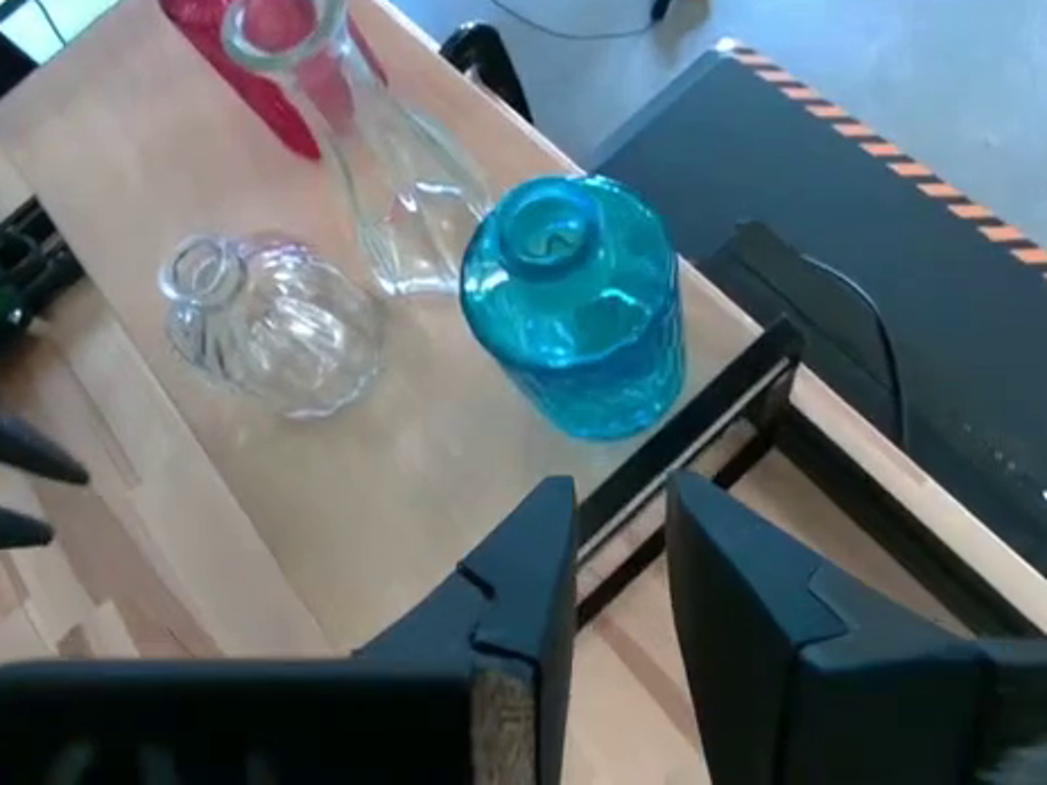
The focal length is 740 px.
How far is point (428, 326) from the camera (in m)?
0.306
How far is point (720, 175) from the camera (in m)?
1.367
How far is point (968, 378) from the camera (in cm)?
115.0
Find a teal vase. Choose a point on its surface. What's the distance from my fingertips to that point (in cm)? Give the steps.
Where the fingertips would meet: at (620, 503), depth ≈ 10.9 cm
Teal vase: at (573, 306), depth ≈ 19.5 cm
Ahead = object depth - fingertip depth = 19.5 - 10.9 = 8.6 cm
Right of the fingertips ≈ -0.4 cm
Down from the fingertips ≈ -3.7 cm
Distance = √(ahead² + right² + down²) = √(8.6² + (-0.4)² + (-3.7)²) = 9.4 cm
